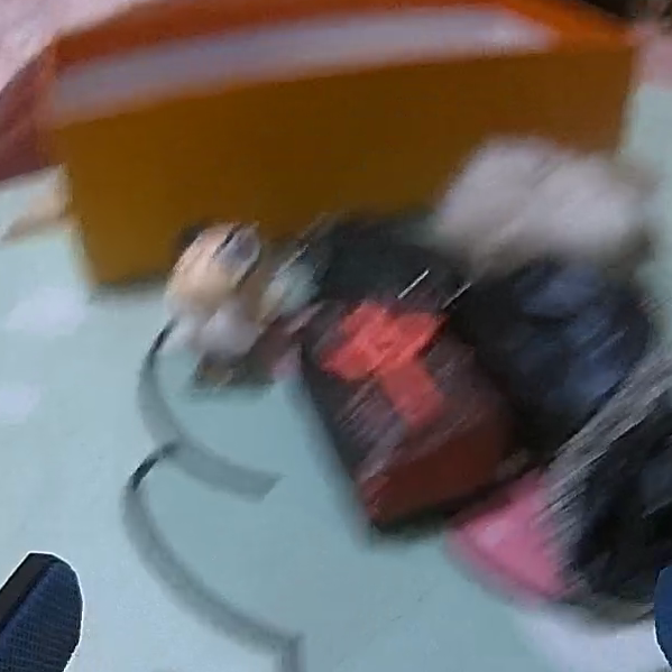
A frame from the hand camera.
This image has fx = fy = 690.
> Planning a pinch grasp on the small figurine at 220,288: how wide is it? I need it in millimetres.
Roughly 30 mm
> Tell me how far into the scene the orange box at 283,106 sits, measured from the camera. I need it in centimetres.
Roughly 20.9 cm
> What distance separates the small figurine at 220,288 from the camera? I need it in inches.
Roughly 7.1 in
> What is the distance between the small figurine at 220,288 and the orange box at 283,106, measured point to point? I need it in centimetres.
Roughly 7.0 cm
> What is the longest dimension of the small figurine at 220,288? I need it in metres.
Roughly 0.045 m
